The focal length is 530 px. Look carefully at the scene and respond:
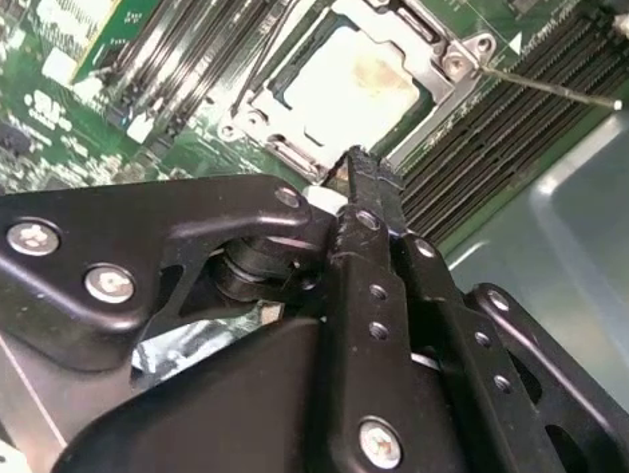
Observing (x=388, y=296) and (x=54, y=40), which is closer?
(x=388, y=296)

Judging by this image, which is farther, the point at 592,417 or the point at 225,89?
the point at 225,89

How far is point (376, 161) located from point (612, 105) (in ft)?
0.386

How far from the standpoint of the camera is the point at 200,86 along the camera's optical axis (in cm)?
21.2

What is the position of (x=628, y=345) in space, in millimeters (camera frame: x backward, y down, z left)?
(-161, 33, -96)

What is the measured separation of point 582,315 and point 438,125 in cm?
9.3

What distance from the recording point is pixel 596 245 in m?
0.193

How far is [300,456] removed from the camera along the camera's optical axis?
0.212ft

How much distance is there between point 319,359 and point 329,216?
0.172 feet

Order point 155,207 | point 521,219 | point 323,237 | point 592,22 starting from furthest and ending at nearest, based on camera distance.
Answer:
point 521,219 > point 592,22 > point 323,237 > point 155,207

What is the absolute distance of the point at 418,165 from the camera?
23.1cm

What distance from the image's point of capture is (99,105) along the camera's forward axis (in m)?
0.220

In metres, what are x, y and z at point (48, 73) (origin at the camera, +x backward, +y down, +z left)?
(-0.213, -0.066, 0.107)

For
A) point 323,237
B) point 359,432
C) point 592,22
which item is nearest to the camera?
point 359,432

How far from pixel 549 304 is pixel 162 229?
0.515 ft

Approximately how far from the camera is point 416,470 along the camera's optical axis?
0.063m

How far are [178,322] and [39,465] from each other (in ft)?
0.123

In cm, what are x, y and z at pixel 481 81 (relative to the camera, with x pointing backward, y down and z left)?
(-21.0, -6.3, -6.7)

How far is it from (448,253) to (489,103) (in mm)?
75

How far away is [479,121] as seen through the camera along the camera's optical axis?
21.8 cm

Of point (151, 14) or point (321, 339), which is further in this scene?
point (151, 14)

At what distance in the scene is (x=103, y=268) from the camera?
72 millimetres

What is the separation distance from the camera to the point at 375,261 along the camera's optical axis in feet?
0.350
